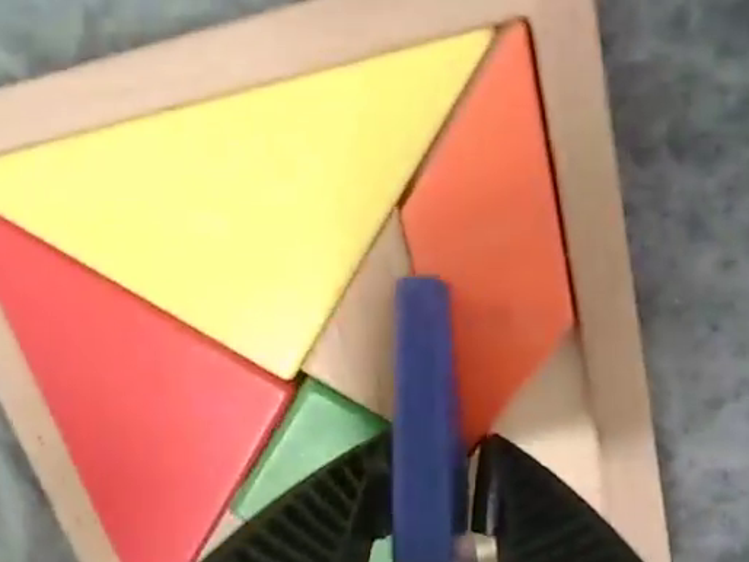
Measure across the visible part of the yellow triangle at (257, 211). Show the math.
Real size ≈ 4.8 cm
Opposite edges: (227, 96), (299, 368)
Size in pixels = √((299 - 227)² + (368 - 96)²) = 281 px
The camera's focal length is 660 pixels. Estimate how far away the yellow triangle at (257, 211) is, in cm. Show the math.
Distance = focal length × real size / size in pixels = 660 × 4.8 / 281 = 11.3 cm
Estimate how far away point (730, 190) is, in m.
0.113
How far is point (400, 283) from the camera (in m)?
0.110
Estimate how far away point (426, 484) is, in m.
0.098
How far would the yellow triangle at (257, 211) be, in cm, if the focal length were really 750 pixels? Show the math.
Distance = focal length × real size / size in pixels = 750 × 4.8 / 281 = 12.8 cm
